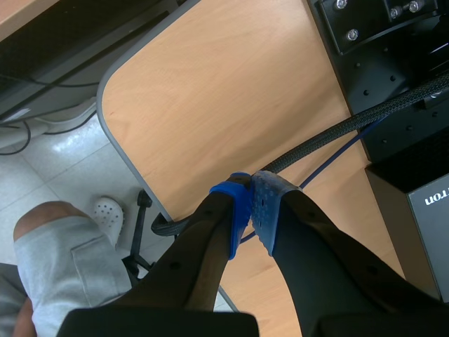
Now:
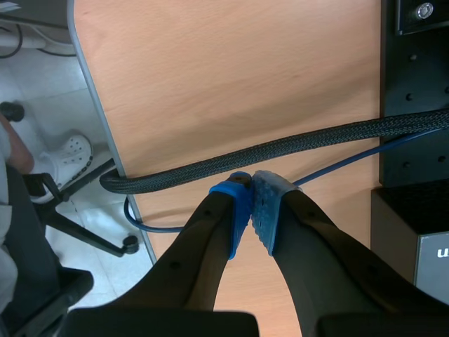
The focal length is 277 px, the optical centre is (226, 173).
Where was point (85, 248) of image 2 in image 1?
hidden
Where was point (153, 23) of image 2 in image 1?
[161, 104]
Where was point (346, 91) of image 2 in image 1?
[318, 103]
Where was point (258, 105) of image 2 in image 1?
[256, 135]
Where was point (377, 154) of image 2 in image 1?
[359, 140]
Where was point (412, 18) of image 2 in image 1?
[345, 41]
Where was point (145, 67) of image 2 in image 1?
[164, 136]
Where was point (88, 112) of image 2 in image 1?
[101, 173]
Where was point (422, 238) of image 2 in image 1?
[410, 195]
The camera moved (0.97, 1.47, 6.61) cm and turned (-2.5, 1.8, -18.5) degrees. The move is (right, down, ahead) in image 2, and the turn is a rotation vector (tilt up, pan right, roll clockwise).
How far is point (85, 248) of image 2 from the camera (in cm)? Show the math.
Match in image 1: hidden, so can't triangulate
Estimated depth: about 118.0 cm
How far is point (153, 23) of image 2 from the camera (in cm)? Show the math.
Match in image 1: (161, 104)
Lens distortion: small
Without the rotation = (161, 104) rotated by (2.5, -1.8, 18.5) degrees = (179, 72)
Shift in y = 72 - 23 = 49 px
Pixels from centre = 72 - 173 = -101 px
Depth = (focal length * move down - pixels from centre * move ahead) / shift = (277 * 1.47 - (-101) * 6.61) / 49 = (407.19 - (-667.61)) / 49 = 1074.8 / 49 = 21.9 cm
